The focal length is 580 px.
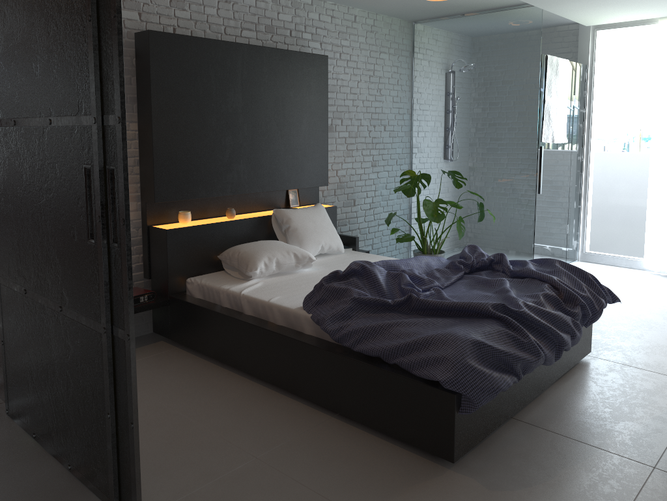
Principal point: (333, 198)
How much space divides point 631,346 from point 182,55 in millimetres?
3541

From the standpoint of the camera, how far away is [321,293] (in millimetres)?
3083

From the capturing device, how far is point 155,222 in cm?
392

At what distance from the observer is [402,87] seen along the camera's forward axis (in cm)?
602

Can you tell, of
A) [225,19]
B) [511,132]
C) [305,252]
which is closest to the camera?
[305,252]

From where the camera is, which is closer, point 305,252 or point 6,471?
point 6,471

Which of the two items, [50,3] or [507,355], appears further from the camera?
[507,355]

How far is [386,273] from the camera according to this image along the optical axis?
10.6ft

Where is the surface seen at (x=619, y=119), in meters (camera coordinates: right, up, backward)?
(2.96, 0.83, -5.97)

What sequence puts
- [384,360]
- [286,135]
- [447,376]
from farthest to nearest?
[286,135] → [384,360] → [447,376]

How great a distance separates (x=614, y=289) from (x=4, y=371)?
4.73 meters

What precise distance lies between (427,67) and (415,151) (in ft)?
2.89

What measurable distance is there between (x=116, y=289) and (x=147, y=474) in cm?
89

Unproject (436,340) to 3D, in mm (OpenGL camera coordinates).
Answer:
(453, -618, -2523)

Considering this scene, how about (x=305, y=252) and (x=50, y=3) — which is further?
(x=305, y=252)

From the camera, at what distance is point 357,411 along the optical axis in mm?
2729

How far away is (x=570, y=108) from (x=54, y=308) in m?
5.12

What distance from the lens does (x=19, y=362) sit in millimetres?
2669

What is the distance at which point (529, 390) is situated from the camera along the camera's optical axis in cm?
292

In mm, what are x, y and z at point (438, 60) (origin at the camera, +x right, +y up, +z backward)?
(1075, 1417, -5914)

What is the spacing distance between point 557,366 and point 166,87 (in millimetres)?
2922

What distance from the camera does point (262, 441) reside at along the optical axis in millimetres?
2617

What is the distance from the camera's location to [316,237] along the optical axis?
4352mm
